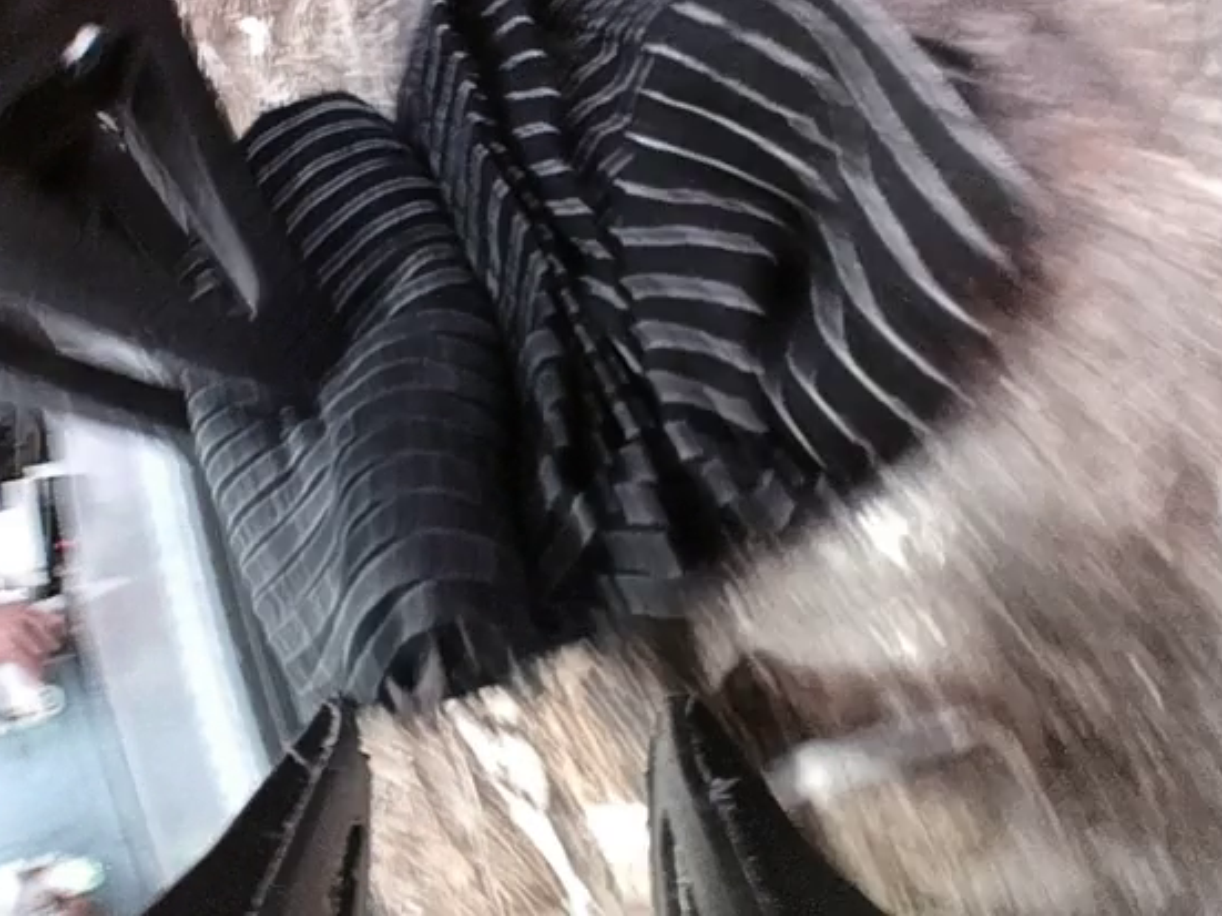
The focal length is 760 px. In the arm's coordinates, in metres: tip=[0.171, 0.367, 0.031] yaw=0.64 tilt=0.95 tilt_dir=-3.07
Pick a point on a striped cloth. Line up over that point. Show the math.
Striped cloth: pixel (666, 260)
Where the gripper would land: (619, 722)
Error right in the picture ≈ 0.018 m
Error up in the picture ≈ 0.065 m
Picture right, in the arm's axes = (cos(yaw), sin(yaw)) = (cos(0.64), sin(0.64)) = (0.802, 0.597)
Picture up, in the arm's axes = (-sin(yaw), cos(yaw)) = (-0.597, 0.802)
Move = error right × picture right + error up × picture up = 0.018 × (0.802, 0.597) + 0.065 × (-0.597, 0.802) = (-0.024, 0.063) m
Target = tip + move = (0.171, 0.367) + (-0.024, 0.063) = (0.147, 0.430) m
Length of the move = √((-0.024)² + 0.063²) = 0.067 m
Lined up before moving (within 0.02 m)? 0.067 ≥ 0.02, so no
